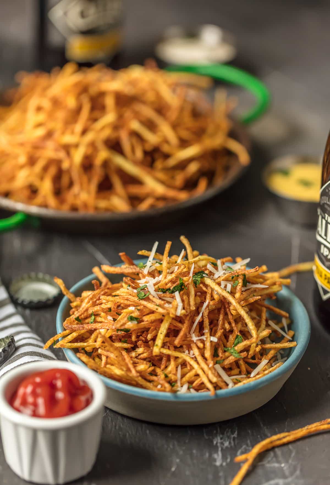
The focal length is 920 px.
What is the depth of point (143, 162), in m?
0.693
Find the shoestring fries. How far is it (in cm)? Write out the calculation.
Location: (178, 323)
Edge pixels: (66, 321), (289, 323)
Size in pixels = √((289 − 66)² + (323 − 321)²) = 223 px
Physical size ≈ 11.9 cm
Distance from the camera = focal length × physical size / size in pixels = 920 × 11.9 / 223 = 49.1 cm
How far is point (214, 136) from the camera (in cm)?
74.6
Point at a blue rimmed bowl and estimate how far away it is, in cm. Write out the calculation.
Location: (198, 400)
Edge pixels: (68, 360), (295, 367)
Size in pixels = √((295 − 68)² + (367 − 360)²) = 227 px
Physical size ≈ 11.7 cm
Distance from the camera = focal length × physical size / size in pixels = 920 × 11.7 / 227 = 47.4 cm
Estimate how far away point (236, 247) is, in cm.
68.1
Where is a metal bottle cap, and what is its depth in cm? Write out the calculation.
Location: (34, 290)
Edge pixels: (9, 290), (60, 290)
Size in pixels = 60 − 9 = 51 px
Physical size ≈ 3.4 cm
Distance from the camera = focal length × physical size / size in pixels = 920 × 3.4 / 51 = 61.3 cm
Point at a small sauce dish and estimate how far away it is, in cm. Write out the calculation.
Location: (282, 193)
Edge pixels: (282, 156), (305, 225)
Size in pixels = √((305 − 282)² + (225 − 156)²) = 73 px
Physical size ≈ 5.6 cm
Distance from the camera = focal length × physical size / size in pixels = 920 × 5.6 / 73 = 70.6 cm
